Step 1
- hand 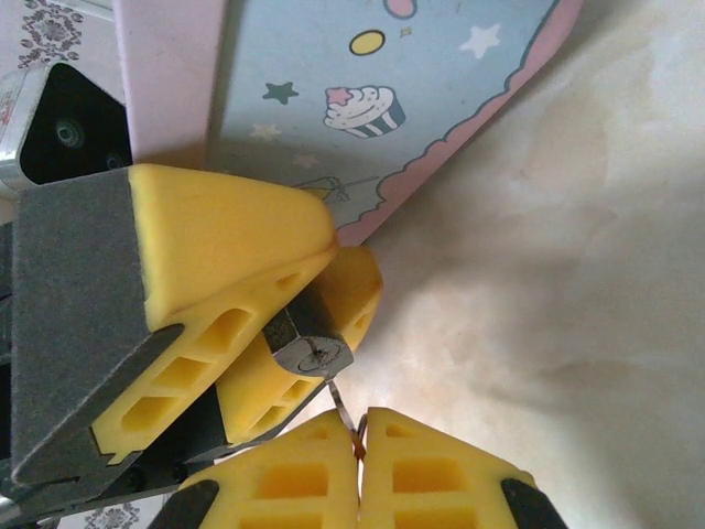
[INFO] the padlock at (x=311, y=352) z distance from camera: 97 mm
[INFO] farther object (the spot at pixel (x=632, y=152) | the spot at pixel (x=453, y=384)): The spot at pixel (x=453, y=384)
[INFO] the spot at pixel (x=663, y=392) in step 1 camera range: 77 mm
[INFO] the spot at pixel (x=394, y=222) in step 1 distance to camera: 158 mm
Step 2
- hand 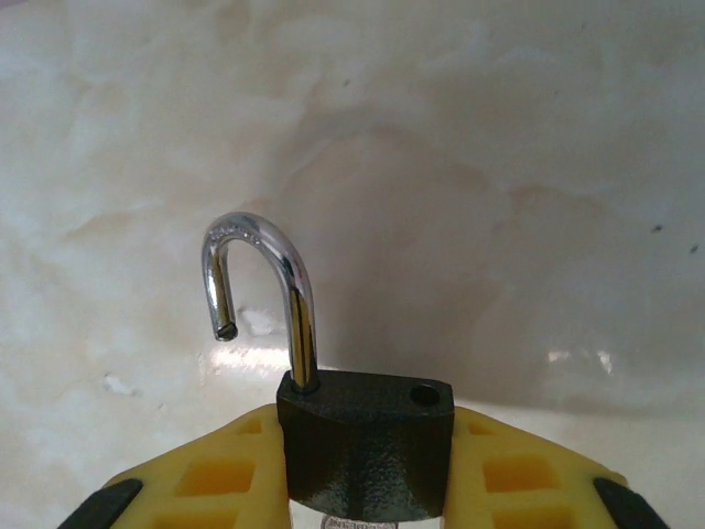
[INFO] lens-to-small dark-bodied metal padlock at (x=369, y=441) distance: 76 mm
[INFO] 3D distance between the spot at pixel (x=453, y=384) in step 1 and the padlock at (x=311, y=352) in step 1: 50 mm
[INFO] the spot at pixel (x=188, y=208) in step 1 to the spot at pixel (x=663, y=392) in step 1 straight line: 93 mm
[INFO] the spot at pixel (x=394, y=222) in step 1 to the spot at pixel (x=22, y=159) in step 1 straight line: 116 mm
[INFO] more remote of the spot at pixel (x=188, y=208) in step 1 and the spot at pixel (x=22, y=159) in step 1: The spot at pixel (x=22, y=159) in step 1
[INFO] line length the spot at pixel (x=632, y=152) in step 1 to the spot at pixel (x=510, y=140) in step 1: 33 mm
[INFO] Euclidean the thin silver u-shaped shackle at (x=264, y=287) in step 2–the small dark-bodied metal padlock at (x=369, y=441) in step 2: 46 mm
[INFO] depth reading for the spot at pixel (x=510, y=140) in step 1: 113 mm
